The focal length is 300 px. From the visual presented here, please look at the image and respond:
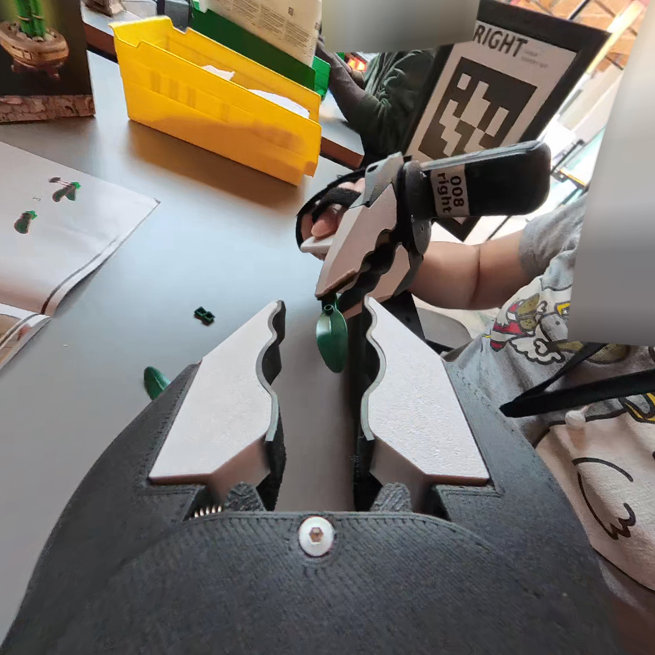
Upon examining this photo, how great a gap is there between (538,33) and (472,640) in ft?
2.223

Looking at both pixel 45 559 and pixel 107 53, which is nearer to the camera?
pixel 45 559

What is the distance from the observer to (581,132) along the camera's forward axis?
12.574ft

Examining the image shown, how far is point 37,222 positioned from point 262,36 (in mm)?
651

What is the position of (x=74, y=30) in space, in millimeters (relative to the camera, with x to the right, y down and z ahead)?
(-289, -339, 339)

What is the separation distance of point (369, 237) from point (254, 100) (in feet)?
1.234

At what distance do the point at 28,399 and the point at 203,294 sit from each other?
0.472 ft

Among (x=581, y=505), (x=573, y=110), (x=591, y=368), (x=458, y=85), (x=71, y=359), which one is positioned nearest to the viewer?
(x=71, y=359)

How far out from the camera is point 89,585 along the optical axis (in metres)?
0.048

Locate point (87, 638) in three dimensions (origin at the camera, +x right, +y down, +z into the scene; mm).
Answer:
(-33, 42, 40)

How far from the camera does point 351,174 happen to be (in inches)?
9.93

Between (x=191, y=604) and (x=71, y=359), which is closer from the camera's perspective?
(x=191, y=604)

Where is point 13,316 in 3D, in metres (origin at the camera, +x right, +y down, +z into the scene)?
(-0.209, -0.007, 0.196)

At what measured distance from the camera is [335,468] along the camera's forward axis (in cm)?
22.5

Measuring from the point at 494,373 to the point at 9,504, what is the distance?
1.256 feet

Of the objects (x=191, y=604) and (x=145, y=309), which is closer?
(x=191, y=604)

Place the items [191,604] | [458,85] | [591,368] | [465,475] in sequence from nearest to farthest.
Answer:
[191,604] → [465,475] → [591,368] → [458,85]

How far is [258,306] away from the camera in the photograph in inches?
11.87

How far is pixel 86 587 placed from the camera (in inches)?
1.86

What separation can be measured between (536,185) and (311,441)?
238mm

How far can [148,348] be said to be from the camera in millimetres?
227

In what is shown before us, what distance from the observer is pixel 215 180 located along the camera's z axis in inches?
16.78

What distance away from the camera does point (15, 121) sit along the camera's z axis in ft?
1.104
